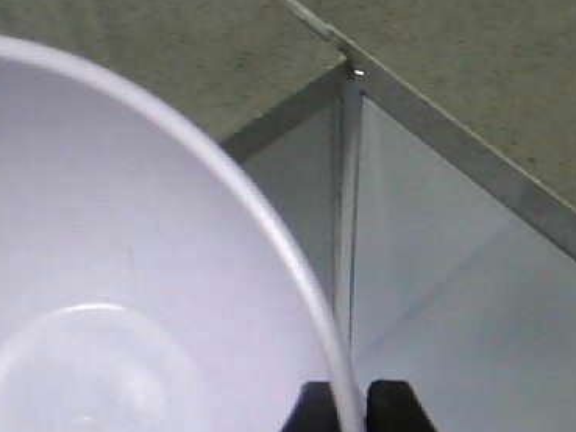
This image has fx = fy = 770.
**Question:** Check: the spot at pixel (56, 289) nearer than 360 millimetres to camera? Yes or no?
**Answer:** Yes.

**Question:** the spot at pixel (400, 295) further than 2000 millimetres from cam
Yes or no?
**Answer:** No.

**Question:** Length of the straight line joining the spot at pixel (536, 24) and the spot at pixel (519, 33) in millimetres? Roughly is fine. Don't use digits.
**Answer:** Eighteen millimetres.

**Question:** Give me the range from the camera to the spot at pixel (395, 138). (in millimetres) Roughly is fine. Don't use digits.
**Answer:** Five hundred eighty-four millimetres.

**Question:** What's the camera depth reading for the spot at pixel (203, 22) in millimetres? Roughly is fine. Don't use digits.
**Answer:** Six hundred thirty-one millimetres.

